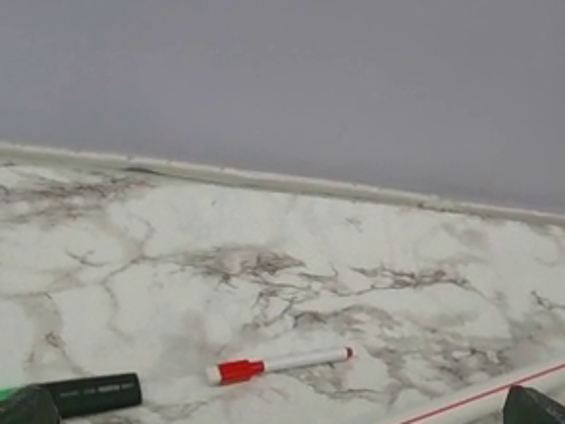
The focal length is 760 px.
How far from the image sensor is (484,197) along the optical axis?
0.705 m

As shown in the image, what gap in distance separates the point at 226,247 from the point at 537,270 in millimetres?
277

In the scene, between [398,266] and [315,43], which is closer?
[315,43]

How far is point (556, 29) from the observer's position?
548 millimetres

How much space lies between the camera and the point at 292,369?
1.807 ft

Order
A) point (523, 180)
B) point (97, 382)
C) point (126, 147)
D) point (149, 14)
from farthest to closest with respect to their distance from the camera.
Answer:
point (523, 180), point (126, 147), point (149, 14), point (97, 382)

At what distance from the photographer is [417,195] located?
68.4cm

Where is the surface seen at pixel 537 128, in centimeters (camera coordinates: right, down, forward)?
(21.2, -6.9, 63.2)

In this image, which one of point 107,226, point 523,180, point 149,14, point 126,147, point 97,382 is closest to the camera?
point 97,382

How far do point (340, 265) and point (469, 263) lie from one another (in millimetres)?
119

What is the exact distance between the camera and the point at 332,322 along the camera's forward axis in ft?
1.915

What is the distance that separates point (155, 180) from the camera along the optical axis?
2.076 ft

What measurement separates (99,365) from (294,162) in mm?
245

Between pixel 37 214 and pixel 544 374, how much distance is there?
16.16 inches

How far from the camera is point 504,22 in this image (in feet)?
1.783

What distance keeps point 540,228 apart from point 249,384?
0.327 metres

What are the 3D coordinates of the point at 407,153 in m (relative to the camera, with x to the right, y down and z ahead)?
(0.107, -0.049, 0.654)

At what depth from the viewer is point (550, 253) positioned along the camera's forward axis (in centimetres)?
67.9

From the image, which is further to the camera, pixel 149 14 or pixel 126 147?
pixel 126 147

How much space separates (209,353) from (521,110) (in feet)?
1.034

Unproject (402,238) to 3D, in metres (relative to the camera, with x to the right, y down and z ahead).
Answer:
(0.103, 0.023, 0.651)

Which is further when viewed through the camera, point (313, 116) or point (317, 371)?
point (313, 116)

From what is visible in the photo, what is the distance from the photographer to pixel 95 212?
0.601 m
